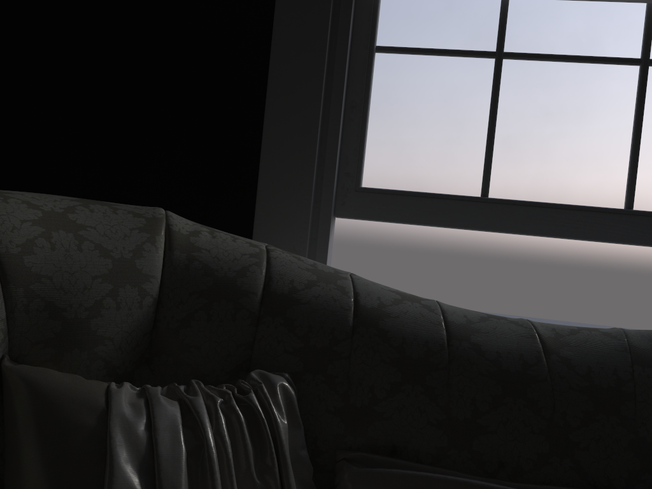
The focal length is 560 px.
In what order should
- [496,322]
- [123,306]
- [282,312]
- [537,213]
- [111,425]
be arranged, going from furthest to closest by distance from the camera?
[537,213]
[496,322]
[282,312]
[123,306]
[111,425]

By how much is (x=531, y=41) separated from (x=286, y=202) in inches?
35.9

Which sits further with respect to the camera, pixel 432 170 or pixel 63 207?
pixel 432 170

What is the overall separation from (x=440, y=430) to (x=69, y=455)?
0.67 m

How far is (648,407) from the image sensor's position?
1114 millimetres

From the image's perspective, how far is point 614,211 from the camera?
170cm

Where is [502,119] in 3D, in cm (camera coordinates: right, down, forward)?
(55, -43, 177)

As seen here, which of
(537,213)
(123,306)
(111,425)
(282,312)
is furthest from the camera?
(537,213)

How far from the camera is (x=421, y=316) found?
4.12ft

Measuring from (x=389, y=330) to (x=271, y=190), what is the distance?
734 mm

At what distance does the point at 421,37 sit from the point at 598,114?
60 centimetres

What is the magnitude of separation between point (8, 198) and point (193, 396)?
20.0 inches

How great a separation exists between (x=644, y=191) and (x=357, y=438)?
1210 millimetres

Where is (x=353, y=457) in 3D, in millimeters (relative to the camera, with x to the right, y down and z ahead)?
(52, 390, 1092)

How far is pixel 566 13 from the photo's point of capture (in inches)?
68.6

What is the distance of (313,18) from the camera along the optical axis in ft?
5.73

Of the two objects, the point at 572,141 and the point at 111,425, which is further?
the point at 572,141

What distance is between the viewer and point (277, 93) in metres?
1.76

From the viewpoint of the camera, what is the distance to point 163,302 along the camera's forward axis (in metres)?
1.16

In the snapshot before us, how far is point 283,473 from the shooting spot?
95cm

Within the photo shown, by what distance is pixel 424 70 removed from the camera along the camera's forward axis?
5.92 ft

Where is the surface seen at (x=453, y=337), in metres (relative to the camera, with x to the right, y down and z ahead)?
(0.28, 0.18, 1.22)

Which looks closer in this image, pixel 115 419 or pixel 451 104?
pixel 115 419
